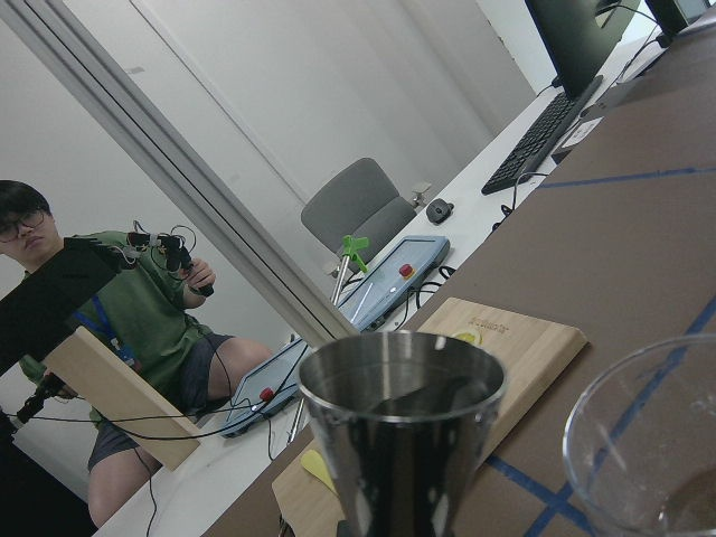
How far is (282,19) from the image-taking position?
8.390 feet

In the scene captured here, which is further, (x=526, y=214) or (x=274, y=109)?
(x=274, y=109)

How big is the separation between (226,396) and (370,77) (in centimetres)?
190.5

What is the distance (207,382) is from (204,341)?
0.13 metres

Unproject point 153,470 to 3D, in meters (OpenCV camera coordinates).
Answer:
(-0.550, 0.535, 1.397)

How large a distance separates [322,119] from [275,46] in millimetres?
410

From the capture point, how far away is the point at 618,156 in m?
0.71

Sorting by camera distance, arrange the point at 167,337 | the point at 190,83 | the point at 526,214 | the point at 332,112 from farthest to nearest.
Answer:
1. the point at 332,112
2. the point at 190,83
3. the point at 167,337
4. the point at 526,214

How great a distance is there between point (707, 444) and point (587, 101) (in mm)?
1259

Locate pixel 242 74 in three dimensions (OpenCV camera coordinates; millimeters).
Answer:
(-561, -951, 2510)

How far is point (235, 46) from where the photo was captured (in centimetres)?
249.0

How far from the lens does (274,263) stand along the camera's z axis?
662 mm

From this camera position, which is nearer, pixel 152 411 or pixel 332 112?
pixel 152 411

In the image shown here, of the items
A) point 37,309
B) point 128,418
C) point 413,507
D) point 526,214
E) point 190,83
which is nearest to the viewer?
point 413,507

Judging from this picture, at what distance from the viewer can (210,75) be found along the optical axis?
8.066 feet

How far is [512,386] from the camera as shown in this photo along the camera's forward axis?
1.547 ft

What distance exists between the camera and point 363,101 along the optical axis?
2732 mm

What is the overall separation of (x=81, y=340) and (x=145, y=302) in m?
0.45

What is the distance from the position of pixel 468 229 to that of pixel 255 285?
641 mm

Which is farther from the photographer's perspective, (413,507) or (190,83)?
(190,83)

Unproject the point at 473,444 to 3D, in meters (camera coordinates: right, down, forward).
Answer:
(0.041, 0.061, 0.183)

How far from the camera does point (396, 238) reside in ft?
4.74

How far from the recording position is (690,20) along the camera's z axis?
3.156ft
